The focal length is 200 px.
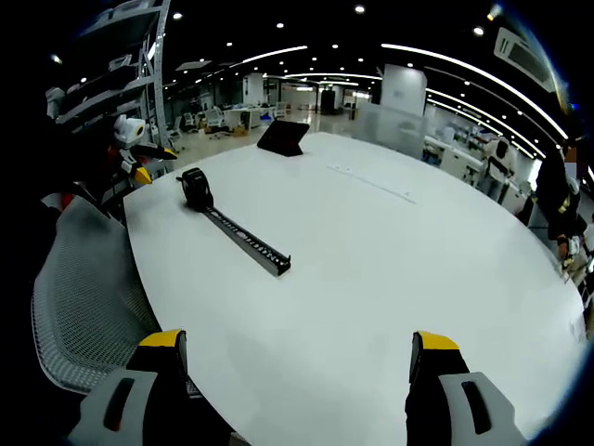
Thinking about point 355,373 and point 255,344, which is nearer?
point 355,373

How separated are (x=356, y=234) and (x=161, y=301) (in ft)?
1.099

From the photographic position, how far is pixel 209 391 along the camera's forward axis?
0.462 feet

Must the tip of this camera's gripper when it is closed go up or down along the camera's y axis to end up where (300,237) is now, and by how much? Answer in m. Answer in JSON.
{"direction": "up", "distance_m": 0.060}

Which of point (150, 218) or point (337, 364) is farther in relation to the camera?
point (150, 218)

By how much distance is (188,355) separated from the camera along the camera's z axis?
169 millimetres

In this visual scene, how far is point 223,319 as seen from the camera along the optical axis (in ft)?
0.697

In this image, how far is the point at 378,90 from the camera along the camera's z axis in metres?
3.981

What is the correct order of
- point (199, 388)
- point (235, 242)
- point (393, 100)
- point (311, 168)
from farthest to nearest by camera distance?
point (393, 100), point (311, 168), point (235, 242), point (199, 388)

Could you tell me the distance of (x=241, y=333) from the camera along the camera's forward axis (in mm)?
201

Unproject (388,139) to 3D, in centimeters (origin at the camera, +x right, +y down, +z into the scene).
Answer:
(55.8, -60.6, 103.7)

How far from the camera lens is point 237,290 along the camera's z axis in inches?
9.69

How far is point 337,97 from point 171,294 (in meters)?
6.600

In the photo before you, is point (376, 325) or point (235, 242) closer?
point (376, 325)

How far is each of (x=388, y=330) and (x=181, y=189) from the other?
1.924 ft

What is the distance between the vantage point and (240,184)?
1.562 ft

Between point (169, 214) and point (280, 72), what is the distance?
6.793m

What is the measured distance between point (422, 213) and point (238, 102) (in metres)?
6.369

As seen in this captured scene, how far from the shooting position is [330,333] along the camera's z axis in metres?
0.205

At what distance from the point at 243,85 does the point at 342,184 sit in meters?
6.446

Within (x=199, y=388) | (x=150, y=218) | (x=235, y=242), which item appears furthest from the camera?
(x=150, y=218)

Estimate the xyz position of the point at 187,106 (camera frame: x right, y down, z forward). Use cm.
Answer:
(-327.4, -379.2, 411.0)

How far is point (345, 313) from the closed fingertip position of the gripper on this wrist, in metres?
0.117

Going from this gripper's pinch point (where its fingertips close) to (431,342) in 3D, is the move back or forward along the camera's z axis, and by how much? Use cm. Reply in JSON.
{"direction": "back", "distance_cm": 4.5}

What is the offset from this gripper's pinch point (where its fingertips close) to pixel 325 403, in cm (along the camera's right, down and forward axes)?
(2.2, 10.4, 1.6)

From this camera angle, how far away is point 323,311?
0.226 m

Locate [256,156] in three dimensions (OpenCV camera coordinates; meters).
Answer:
(-0.153, -0.285, 0.651)
